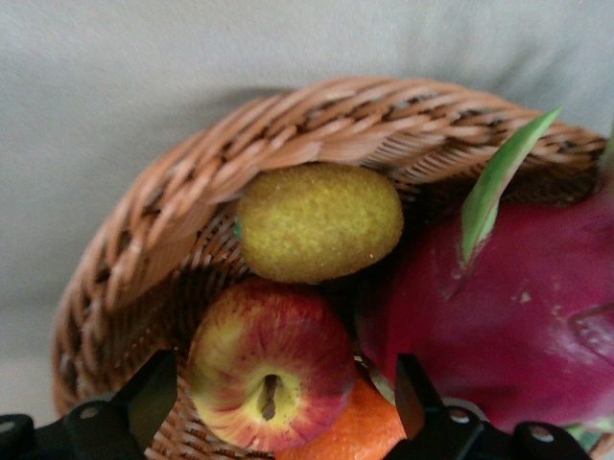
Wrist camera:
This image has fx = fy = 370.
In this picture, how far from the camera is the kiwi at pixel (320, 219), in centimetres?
Estimated at 12.8 centimetres.

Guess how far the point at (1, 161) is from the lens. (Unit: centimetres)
Its depth is about 15.7 centimetres.

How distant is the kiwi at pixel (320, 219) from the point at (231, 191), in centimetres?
Around 3.3 centimetres.

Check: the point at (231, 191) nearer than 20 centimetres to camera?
Yes

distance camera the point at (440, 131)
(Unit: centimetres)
That's 13.0 centimetres.

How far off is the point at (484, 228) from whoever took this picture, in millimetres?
It's 142 millimetres away.

